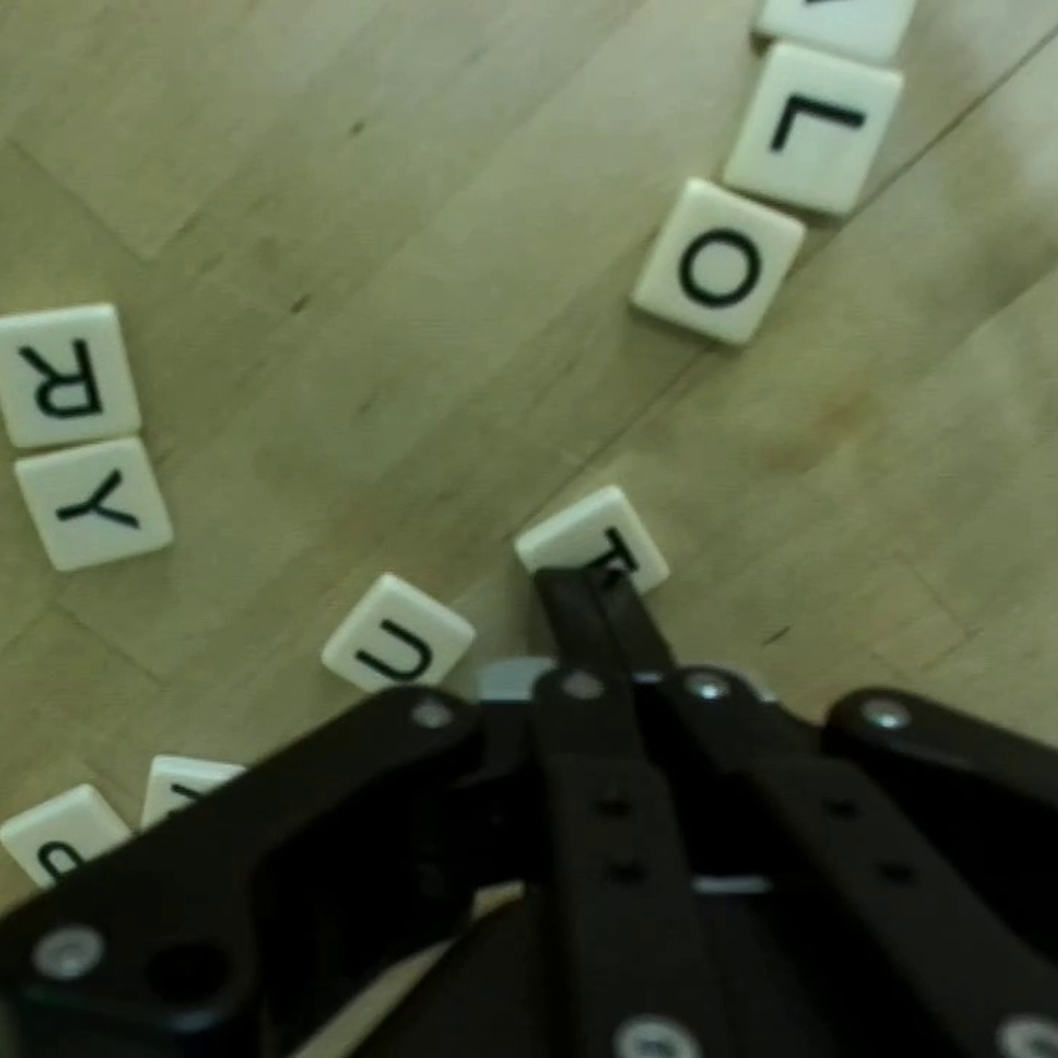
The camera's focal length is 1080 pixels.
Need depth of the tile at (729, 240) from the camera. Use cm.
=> Depth: 15.0 cm.
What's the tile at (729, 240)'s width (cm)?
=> 2.0 cm or so.
